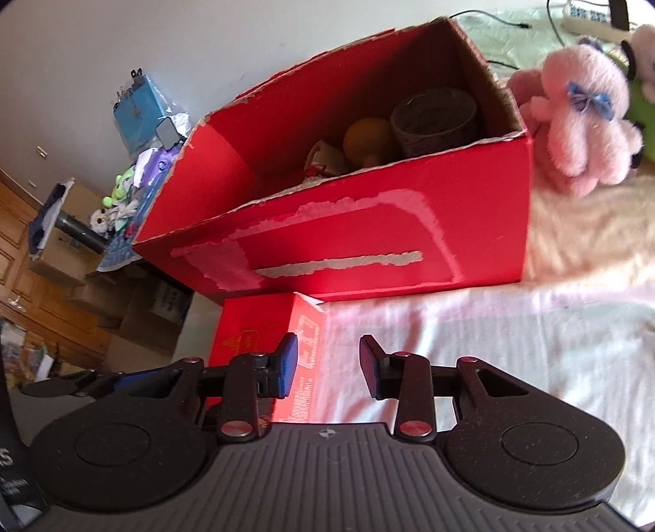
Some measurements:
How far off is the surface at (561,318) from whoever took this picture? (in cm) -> About 16.0 cm from the camera.
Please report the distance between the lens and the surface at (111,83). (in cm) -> The camera is 66.7 cm from the surface at (111,83).
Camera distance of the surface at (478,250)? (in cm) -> Roughly 16.3 cm.
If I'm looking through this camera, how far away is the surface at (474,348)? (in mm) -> Roughly 184 mm from the viewpoint.
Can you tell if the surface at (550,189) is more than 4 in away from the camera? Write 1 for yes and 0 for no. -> 1
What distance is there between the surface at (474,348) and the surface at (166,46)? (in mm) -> 929 mm
